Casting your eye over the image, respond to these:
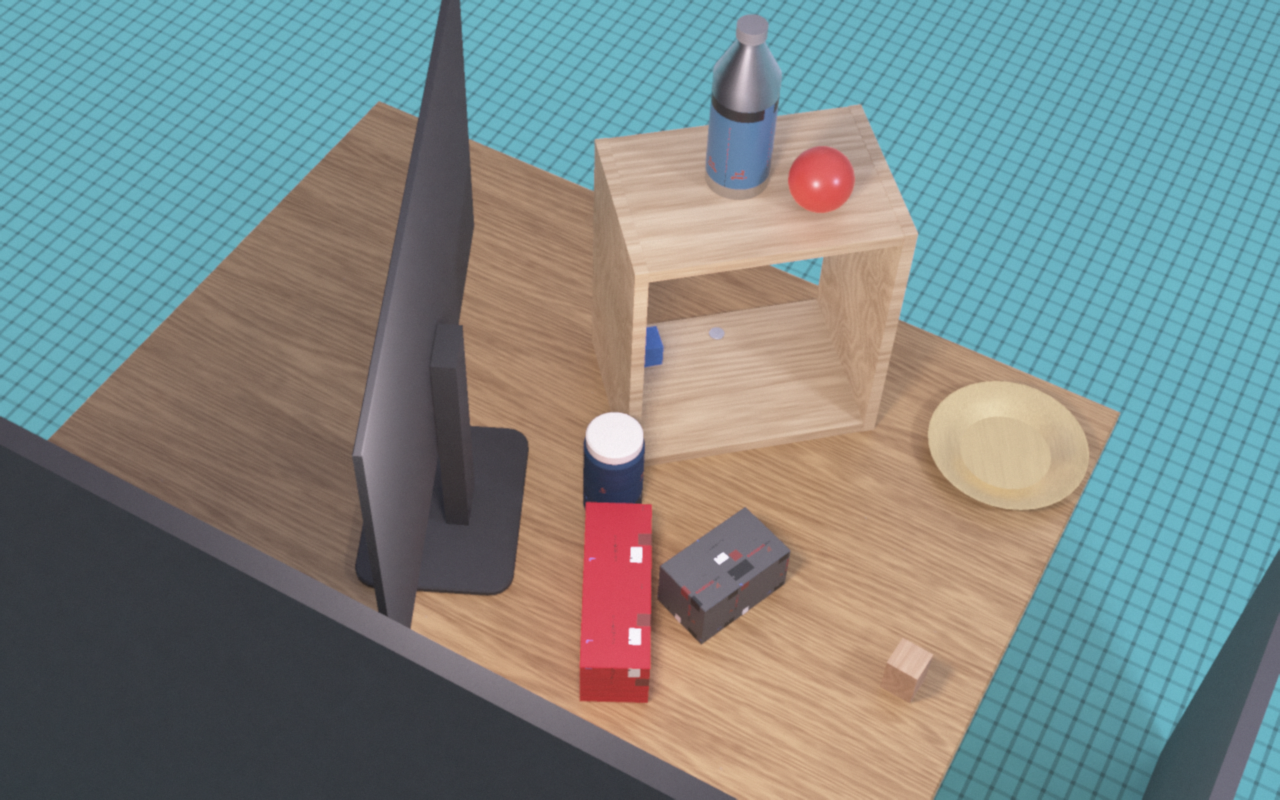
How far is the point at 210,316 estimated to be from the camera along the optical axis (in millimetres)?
2070

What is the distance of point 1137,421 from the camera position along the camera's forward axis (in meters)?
2.858

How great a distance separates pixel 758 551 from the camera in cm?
180.6

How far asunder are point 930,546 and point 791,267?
3.991ft

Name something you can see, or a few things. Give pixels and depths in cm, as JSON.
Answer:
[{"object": "box", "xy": [616, 603], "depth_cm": 175.7}, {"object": "monitor", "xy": [433, 383], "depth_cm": 169.2}]

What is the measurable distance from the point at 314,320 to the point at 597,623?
0.575 metres

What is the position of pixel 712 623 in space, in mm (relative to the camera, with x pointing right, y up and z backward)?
(75, -231, -1794)

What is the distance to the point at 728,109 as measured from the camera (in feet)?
5.489

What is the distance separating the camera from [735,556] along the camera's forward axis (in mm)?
1801

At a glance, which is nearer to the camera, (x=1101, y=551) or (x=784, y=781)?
(x=784, y=781)

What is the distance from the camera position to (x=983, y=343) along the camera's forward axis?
9.686ft

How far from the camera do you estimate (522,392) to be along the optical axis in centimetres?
201.3

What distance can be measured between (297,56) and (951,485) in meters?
1.889

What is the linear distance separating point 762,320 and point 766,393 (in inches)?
4.40

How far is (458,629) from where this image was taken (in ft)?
5.953

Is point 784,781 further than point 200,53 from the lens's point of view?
No

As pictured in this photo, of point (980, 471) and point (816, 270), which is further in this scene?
point (816, 270)

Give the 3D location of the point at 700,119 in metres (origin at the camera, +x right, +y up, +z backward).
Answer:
(0.114, 0.531, -3.276)
